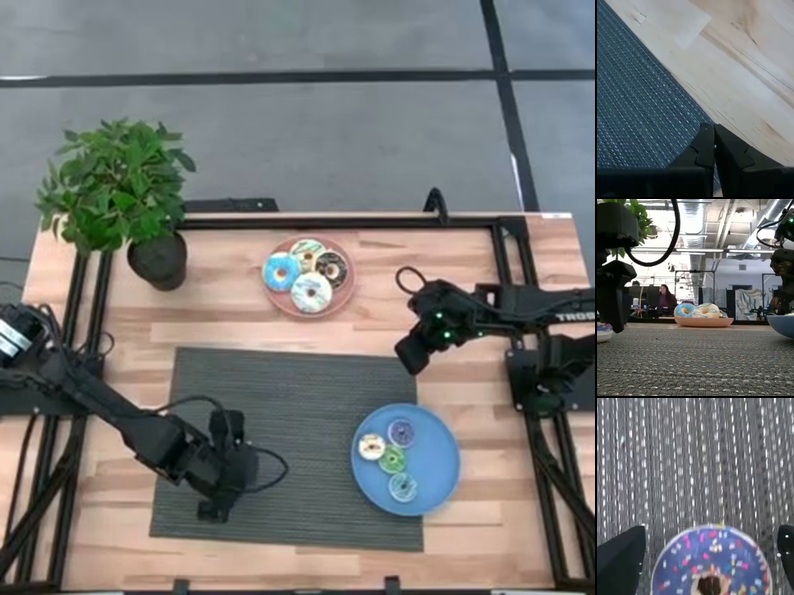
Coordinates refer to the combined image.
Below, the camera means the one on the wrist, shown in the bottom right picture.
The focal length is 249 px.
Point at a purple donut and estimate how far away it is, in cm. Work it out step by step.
Position in the image: (709, 581)
Edges: (651, 578), (770, 576)
Span in pixels = sqrt((770 - 651)^2 + (578 - 576)^2) = 119 px
Actual span: about 4.9 cm
Distance from the camera = focal length * actual span / span in pixels = 249 * 4.9 / 119 = 10.3 cm
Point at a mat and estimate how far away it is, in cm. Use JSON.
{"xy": [689, 446], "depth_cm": 12.2}
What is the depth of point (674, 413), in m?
0.125
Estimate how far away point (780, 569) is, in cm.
11.2
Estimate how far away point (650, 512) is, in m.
0.121
